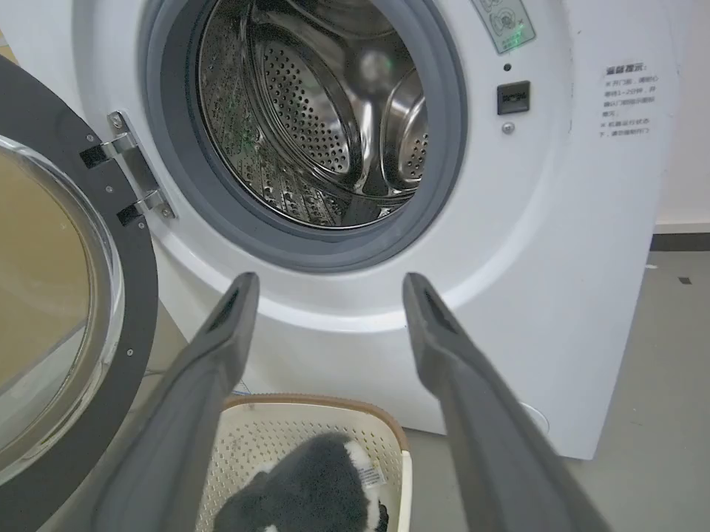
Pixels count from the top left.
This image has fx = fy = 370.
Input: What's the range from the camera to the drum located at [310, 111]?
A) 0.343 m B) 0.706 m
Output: B)
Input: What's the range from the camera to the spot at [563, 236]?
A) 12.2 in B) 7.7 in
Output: A)
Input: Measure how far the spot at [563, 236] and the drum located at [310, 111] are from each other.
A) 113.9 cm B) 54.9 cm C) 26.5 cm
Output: B)
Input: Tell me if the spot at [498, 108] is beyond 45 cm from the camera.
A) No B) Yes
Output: A)
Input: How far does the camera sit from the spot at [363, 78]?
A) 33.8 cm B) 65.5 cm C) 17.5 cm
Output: B)
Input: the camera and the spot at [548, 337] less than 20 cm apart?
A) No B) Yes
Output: A)
